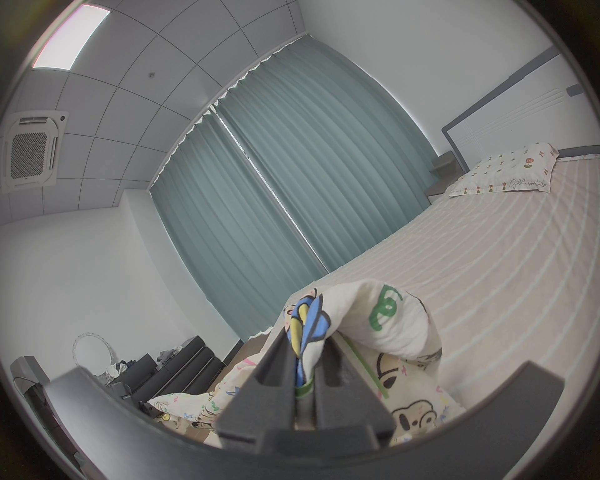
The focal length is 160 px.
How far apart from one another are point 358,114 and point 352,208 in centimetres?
97.6

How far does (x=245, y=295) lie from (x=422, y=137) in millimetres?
2702

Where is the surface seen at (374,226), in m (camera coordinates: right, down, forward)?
(0.727, -0.133, 1.474)

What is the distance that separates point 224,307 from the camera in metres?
2.044

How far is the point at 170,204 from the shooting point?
1.961m

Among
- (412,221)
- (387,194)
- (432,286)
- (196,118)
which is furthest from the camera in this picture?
(196,118)

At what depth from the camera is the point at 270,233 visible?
1.703 m

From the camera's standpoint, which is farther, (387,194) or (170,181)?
(170,181)

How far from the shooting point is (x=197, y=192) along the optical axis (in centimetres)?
182.5

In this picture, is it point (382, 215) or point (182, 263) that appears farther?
point (182, 263)

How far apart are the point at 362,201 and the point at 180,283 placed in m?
2.439

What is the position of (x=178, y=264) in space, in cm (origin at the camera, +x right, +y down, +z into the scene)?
(-173.0, 34.6, 195.5)

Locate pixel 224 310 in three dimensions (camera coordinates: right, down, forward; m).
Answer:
(-1.064, 0.994, 2.054)

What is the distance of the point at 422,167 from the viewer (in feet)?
4.337

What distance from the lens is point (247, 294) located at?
1.928m

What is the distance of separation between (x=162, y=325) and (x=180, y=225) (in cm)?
138.2

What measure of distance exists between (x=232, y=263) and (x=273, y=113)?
5.908 feet

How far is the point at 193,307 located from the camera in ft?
5.971

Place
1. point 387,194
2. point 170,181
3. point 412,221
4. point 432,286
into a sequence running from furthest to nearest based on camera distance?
point 170,181 → point 387,194 → point 412,221 → point 432,286

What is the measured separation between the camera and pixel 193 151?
1747 millimetres

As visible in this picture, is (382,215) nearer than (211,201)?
Yes

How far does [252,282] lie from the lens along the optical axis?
1.874 meters

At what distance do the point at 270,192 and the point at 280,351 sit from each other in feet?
5.519
